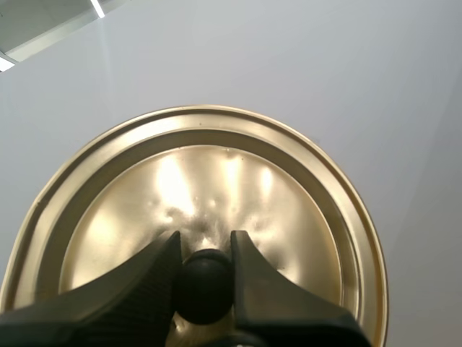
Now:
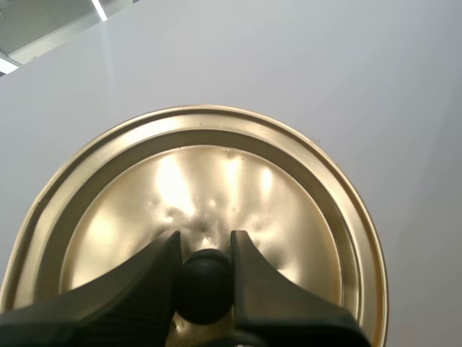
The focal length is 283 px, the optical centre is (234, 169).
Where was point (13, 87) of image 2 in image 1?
[9, 85]
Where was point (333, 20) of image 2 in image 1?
[333, 18]
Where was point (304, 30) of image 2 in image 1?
[303, 28]
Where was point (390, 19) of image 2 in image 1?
[390, 17]
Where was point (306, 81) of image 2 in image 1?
[305, 80]
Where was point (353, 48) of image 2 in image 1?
[352, 46]
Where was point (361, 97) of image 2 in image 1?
[360, 96]
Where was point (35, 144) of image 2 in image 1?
[32, 142]
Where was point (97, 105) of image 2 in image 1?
[94, 104]
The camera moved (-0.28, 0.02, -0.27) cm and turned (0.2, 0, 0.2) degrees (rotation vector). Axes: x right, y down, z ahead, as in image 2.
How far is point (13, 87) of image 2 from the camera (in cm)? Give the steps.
Match in image 1: (9, 85)
Lens distortion: small
With the camera's turn undone = (9, 85) rotated by (-0.2, 0, -0.2) degrees = (9, 87)
Parallax in x = 9 - 13 = -4 px, too small to triangulate
Estimated depth: about 39.3 cm
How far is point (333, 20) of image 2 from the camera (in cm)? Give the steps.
Match in image 1: (333, 18)
Lens distortion: small
With the camera's turn undone = (333, 18) rotated by (-0.2, 0, -0.2) degrees = (332, 19)
Parallax in x = 332 - 333 = -1 px, too small to triangulate
Estimated depth: about 43.8 cm
